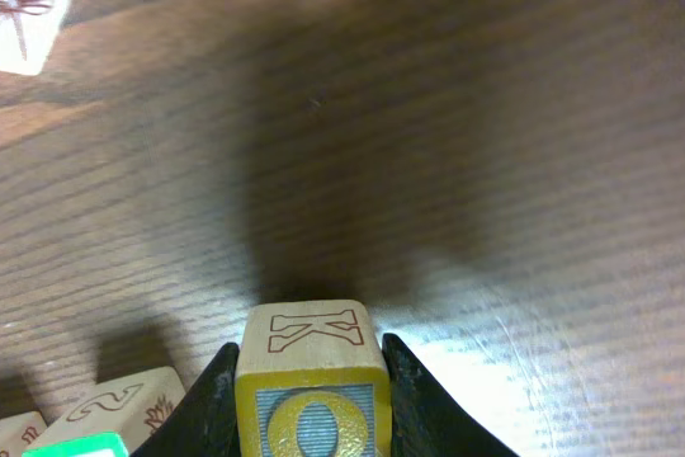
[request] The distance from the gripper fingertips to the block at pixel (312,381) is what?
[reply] 1.8cm
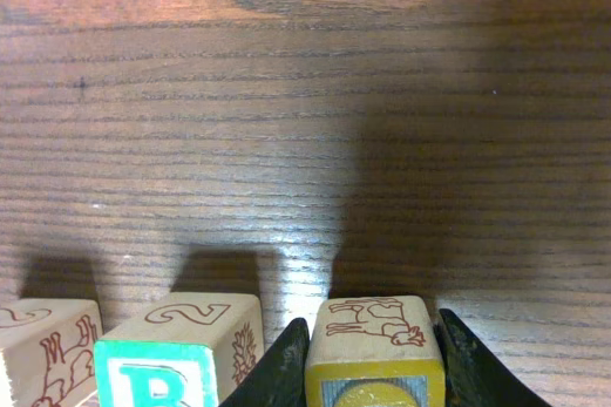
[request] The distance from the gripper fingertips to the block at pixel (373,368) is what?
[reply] 1.5cm
